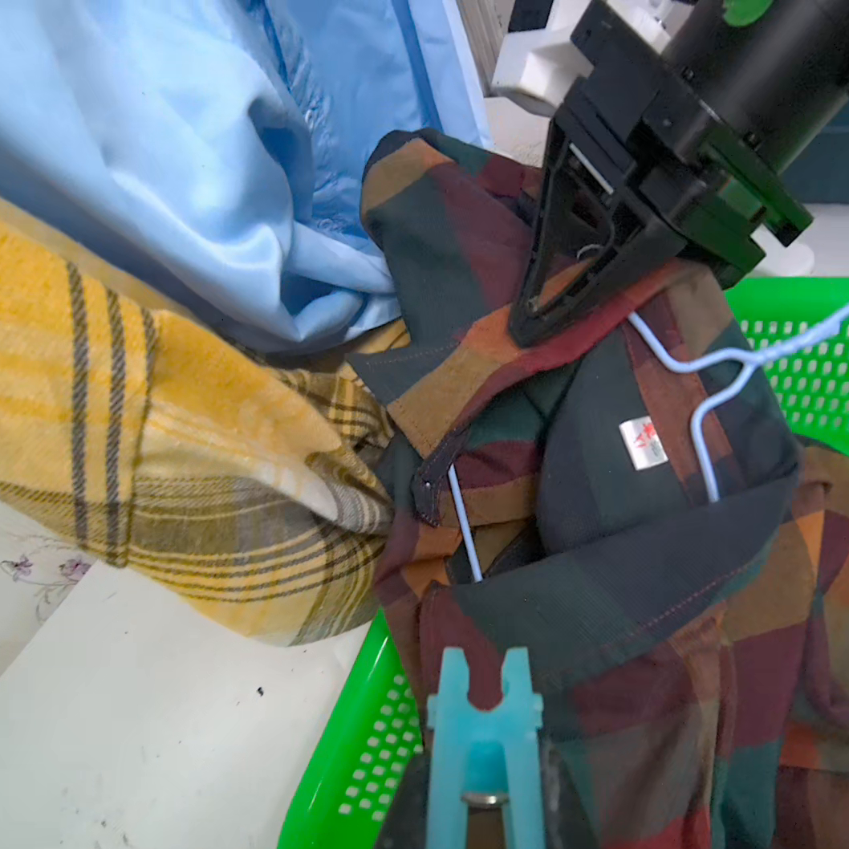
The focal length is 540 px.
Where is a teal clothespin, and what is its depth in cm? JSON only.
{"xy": [483, 744], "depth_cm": 8.9}
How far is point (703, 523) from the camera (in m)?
0.182
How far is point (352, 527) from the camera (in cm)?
24.0
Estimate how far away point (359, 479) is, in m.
0.248
